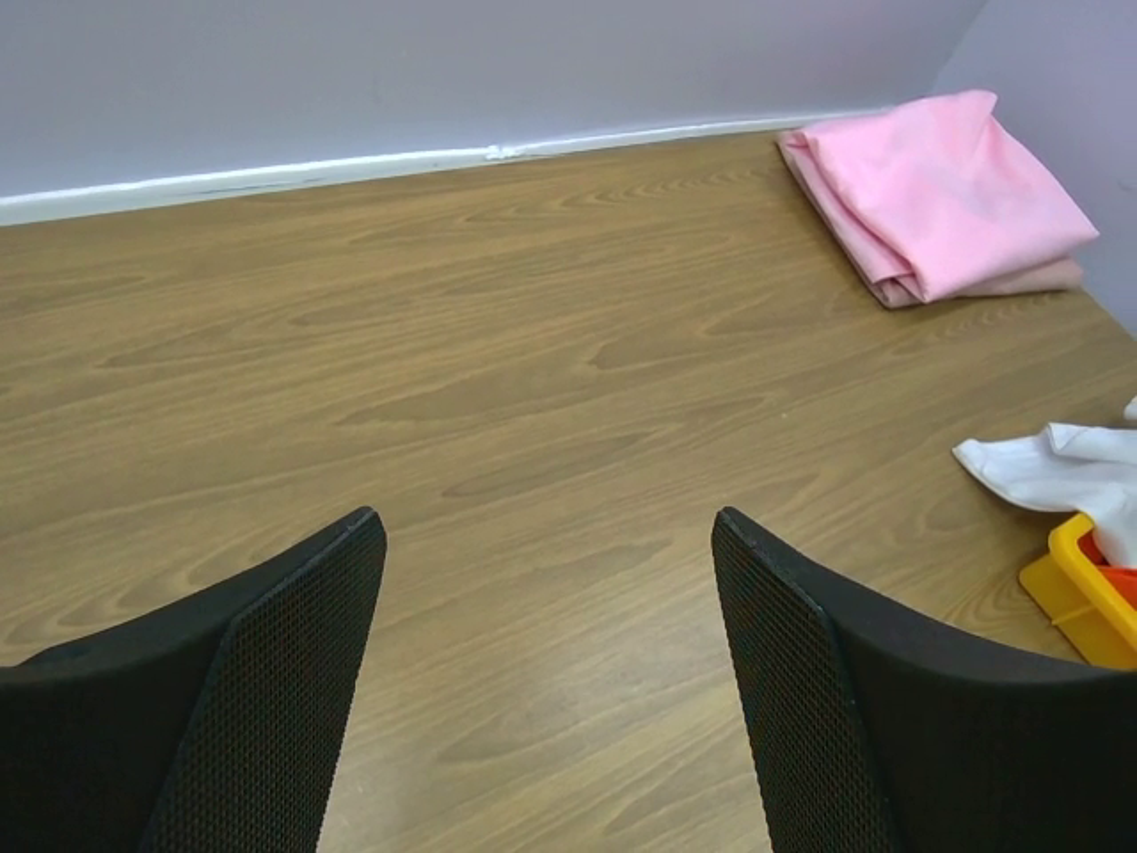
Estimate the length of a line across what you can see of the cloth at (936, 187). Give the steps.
True size ≈ 20.9 cm
Edge pixels: (887, 113), (1004, 291)
Size in pixels = √((1004 - 887)² + (291 - 113)²) = 213 px
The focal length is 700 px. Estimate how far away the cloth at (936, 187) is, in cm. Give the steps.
Depth = focal length · true size / size in pixels = 700 · 20.9 / 213 = 68.7 cm
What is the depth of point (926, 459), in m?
0.55
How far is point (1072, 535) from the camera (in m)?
0.45
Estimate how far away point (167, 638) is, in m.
0.08
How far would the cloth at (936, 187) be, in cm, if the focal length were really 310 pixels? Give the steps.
Depth = focal length · true size / size in pixels = 310 · 20.9 / 213 = 30.4 cm
